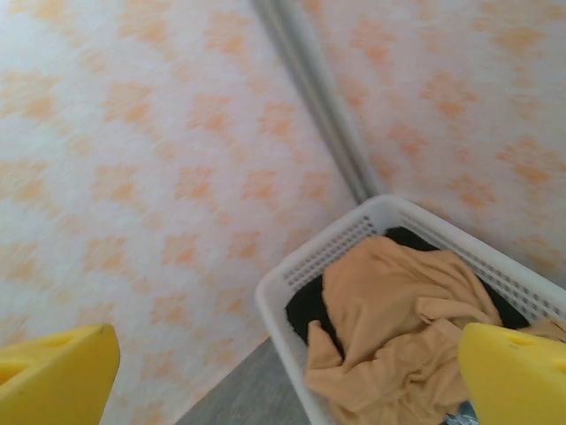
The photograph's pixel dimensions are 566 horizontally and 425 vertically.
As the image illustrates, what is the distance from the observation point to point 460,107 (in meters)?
0.32

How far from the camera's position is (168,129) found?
41.9 cm

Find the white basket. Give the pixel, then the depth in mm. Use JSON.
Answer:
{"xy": [327, 248], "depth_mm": 531}

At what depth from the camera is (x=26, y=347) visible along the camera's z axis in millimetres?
76

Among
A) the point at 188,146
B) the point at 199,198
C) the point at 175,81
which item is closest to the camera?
the point at 175,81

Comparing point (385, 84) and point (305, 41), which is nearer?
point (385, 84)

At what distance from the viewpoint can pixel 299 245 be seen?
568 mm

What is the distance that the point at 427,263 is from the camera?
0.42 m

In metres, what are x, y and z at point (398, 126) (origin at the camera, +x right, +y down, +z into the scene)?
(0.133, -0.099, 0.411)

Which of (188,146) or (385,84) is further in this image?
(188,146)

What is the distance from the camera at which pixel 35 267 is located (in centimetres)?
39.8

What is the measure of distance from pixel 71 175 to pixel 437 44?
1.297ft

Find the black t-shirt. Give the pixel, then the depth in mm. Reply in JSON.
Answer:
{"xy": [305, 305], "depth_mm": 465}

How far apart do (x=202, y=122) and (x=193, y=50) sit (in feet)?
0.28

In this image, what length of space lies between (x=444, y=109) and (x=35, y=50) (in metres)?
0.41

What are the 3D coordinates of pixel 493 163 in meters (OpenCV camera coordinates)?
(0.200, -0.045, 0.332)

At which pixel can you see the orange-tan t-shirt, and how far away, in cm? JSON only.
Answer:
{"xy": [398, 310], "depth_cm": 37.3}

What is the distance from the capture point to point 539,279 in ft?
1.09

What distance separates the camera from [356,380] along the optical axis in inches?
12.96

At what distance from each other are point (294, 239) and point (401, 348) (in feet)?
0.82
